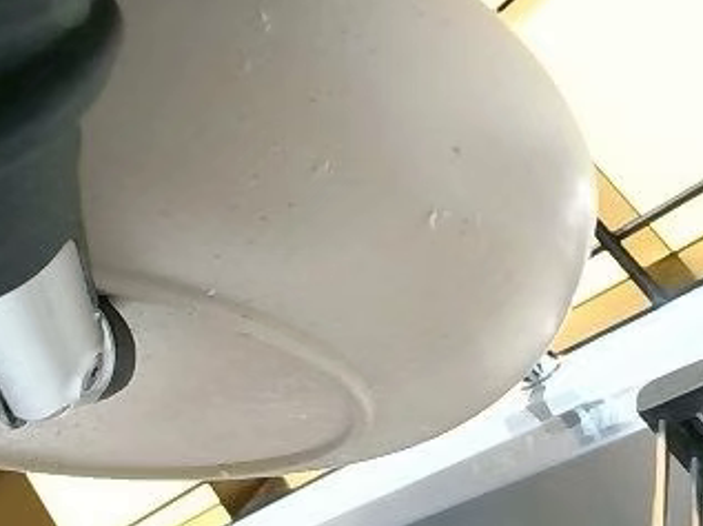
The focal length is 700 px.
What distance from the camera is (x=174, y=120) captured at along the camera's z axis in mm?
90

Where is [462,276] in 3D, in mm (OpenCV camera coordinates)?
(19, 2, 130)

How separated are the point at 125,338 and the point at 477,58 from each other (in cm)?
7.3

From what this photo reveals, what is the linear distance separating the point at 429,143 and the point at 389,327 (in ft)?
0.138

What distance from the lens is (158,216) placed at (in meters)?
0.101

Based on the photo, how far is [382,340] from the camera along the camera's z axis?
0.134m

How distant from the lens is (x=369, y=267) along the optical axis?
12.0cm

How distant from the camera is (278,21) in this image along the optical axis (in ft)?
0.275

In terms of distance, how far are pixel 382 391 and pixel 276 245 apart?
0.052 meters

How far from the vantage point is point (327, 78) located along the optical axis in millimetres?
90

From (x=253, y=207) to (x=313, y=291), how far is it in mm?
20

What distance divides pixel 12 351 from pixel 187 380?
88 mm

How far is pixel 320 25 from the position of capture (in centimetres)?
8.6

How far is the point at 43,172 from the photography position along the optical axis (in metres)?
0.067

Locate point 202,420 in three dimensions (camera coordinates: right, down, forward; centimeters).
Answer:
(-4.1, 4.4, 19.0)

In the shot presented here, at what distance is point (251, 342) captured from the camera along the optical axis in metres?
0.150

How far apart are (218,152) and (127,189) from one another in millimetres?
15

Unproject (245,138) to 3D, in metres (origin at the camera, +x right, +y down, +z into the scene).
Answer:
(-0.015, -0.017, 0.096)
